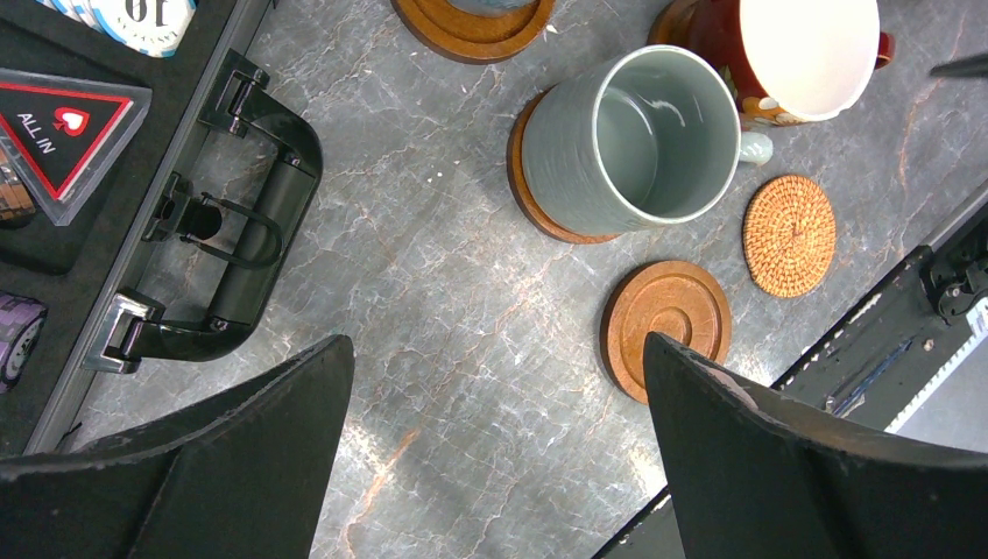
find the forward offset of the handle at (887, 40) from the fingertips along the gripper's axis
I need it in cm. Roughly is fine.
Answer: Along the gripper's pointing direction, the handle at (887, 40) lies ahead of the fingertips by 25 cm.
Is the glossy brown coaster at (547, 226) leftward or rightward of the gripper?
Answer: The glossy brown coaster at (547, 226) is positioned to the gripper's right.
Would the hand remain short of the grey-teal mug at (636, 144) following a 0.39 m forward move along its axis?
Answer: No.
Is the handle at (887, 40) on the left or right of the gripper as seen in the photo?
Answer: For alignment with the handle at (887, 40), the direction of travel is right.
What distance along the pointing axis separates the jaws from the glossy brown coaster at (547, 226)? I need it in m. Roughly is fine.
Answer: Along the tool axis, the glossy brown coaster at (547, 226) sits beyond the tool tip by 0.16 m.
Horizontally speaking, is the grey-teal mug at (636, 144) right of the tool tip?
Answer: Yes.
